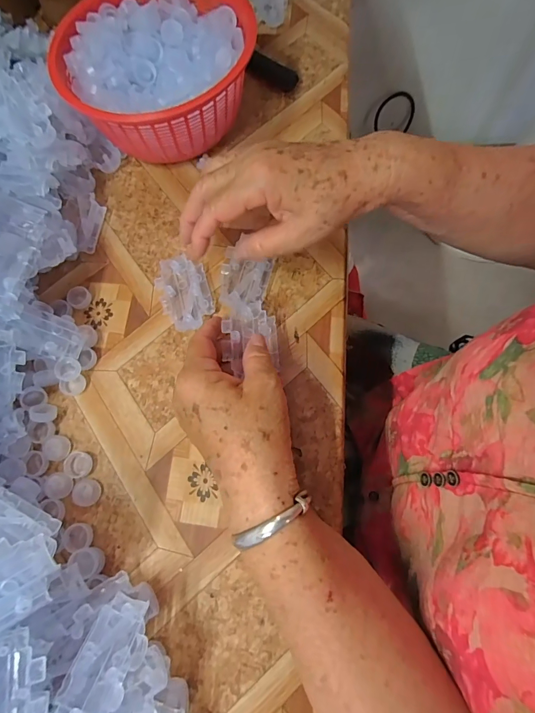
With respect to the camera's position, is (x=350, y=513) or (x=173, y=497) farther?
(x=350, y=513)

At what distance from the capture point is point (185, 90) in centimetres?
35.5

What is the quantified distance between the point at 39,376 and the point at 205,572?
0.21 m

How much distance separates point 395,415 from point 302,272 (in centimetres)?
16.5

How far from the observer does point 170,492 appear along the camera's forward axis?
29.2cm

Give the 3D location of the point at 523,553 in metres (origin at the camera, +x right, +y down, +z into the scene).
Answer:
(0.138, 0.109, 0.214)

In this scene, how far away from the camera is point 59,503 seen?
288 millimetres

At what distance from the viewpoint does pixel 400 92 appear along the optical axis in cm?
129.5

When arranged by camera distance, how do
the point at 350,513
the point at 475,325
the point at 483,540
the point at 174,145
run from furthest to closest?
the point at 475,325 > the point at 350,513 > the point at 174,145 > the point at 483,540

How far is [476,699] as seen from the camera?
0.21 metres

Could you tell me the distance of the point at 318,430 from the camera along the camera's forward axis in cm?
30.3

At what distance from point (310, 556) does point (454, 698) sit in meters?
0.12

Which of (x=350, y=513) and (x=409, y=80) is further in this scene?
(x=409, y=80)

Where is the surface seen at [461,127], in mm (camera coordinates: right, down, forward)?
(642, -764, 1339)

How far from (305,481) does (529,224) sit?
27.0cm

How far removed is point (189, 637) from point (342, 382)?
0.712 feet

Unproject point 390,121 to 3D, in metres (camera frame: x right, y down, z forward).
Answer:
(0.404, -0.787, 1.331)

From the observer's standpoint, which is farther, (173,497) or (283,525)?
(173,497)

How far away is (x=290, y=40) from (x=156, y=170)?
0.24 m

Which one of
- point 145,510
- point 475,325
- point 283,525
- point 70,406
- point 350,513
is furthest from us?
point 475,325

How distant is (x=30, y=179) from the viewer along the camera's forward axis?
1.060 ft

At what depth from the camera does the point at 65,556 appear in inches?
10.76

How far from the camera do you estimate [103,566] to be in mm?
275
